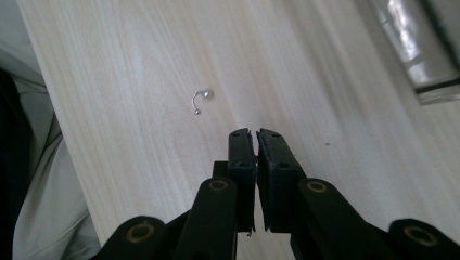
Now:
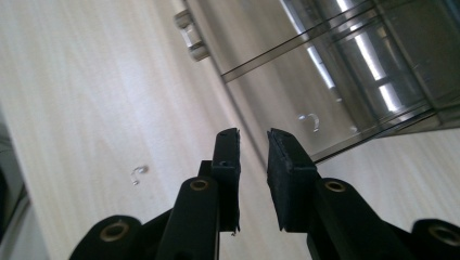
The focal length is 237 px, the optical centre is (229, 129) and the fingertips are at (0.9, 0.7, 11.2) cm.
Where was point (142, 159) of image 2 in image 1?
[206, 81]
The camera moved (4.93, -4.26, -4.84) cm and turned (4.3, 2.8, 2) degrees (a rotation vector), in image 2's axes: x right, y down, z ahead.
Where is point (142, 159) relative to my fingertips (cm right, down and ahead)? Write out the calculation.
In image 1: (206, 81)
Lens distortion: small
With the camera's turn undone = (206, 81) rotated by (-4.3, -2.8, -2) degrees = (193, 100)
Shift in y = 100 − 159 = -59 px
Pixels from centre = 100 − 129 = -29 px
Depth = (focal length × move down − pixels from centre × move ahead) ÷ shift = (237 × (-4.26) − (-29) × (-4.84)) ÷ (-59) = (-1009.62 − 140.36) ÷ (-59) = -1149.98 ÷ (-59) = 19.5 cm
Right of the camera = (x − centre x) × depth ÷ focal length = (142 − 229) × 19.5 ÷ 237 = -7.2 cm
Down from the camera = (y − centre y) × depth ÷ focal length = (159 − 129) × 19.5 ÷ 237 = 2.5 cm
Offset = (right, down, depth) − fingertips = (-7.2, 2.5, 19.5) − (0.9, 0.7, 11.2) = (-8.1, 1.8, 8.3) cm
Between the fingers? no
